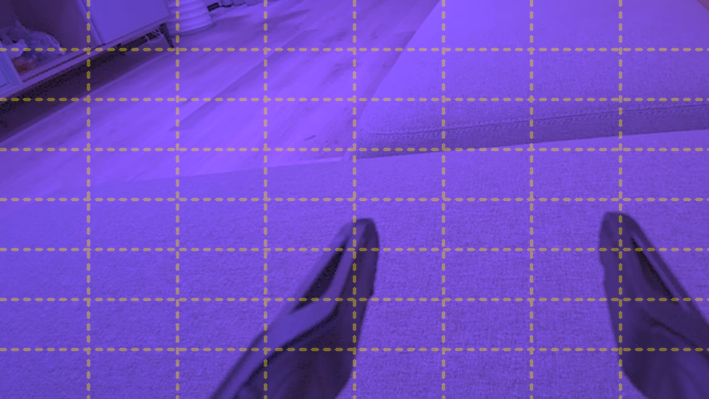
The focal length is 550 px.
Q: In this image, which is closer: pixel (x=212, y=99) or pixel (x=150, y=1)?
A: Pixel (x=212, y=99).
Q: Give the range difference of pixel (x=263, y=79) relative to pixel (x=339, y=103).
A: 1.5 feet.
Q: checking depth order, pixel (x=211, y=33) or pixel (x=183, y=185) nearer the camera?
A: Pixel (x=183, y=185).
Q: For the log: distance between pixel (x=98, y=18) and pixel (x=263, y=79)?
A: 3.1 feet.
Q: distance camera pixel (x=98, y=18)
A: 9.0 feet.
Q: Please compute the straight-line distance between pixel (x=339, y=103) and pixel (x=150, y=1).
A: 5.5 feet.
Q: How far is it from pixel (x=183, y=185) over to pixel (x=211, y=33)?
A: 9.8 feet.
